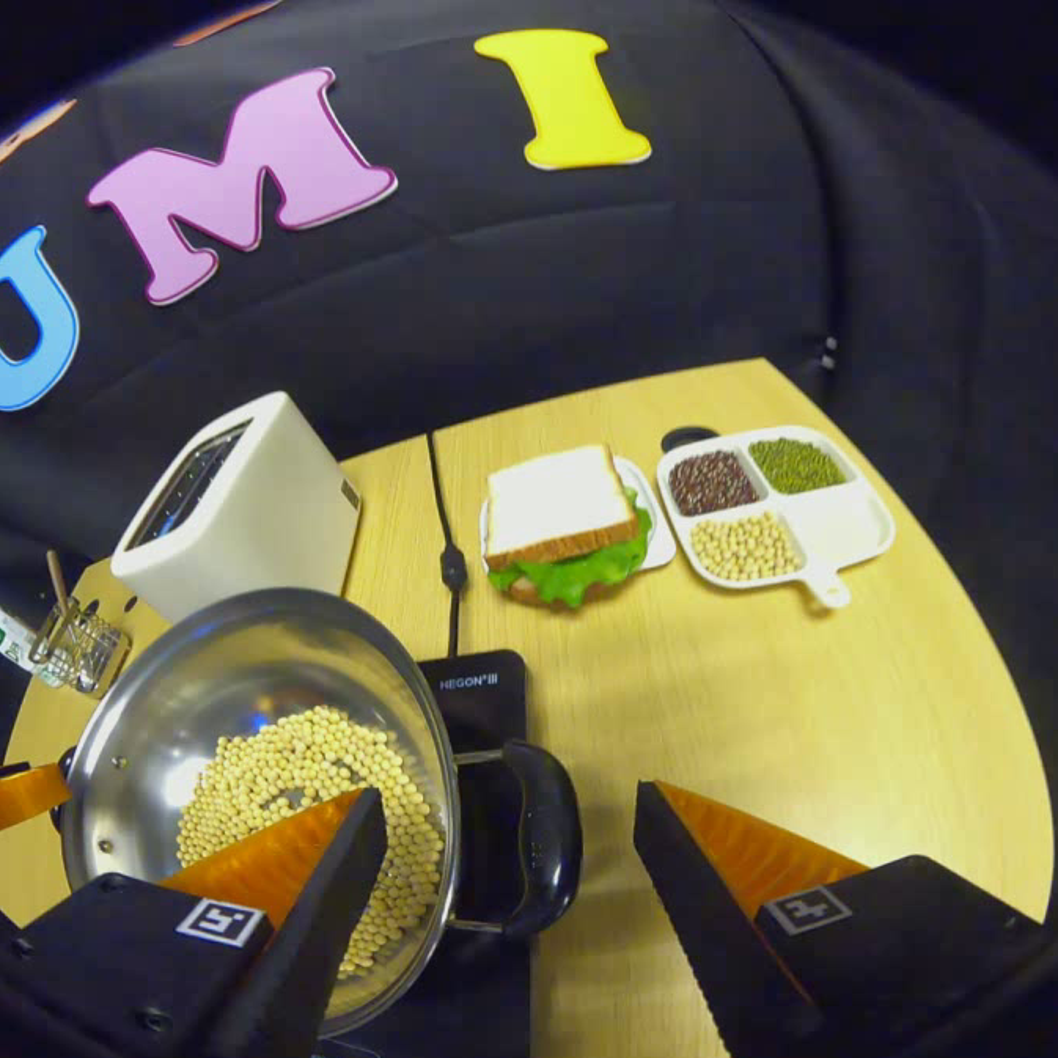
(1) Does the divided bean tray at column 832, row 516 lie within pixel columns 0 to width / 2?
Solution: no
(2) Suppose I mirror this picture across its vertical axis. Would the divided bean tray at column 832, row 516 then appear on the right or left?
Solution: left
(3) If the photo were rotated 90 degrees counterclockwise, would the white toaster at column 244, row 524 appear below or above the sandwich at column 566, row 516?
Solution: below
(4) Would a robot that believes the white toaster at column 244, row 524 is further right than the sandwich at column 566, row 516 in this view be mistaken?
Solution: yes
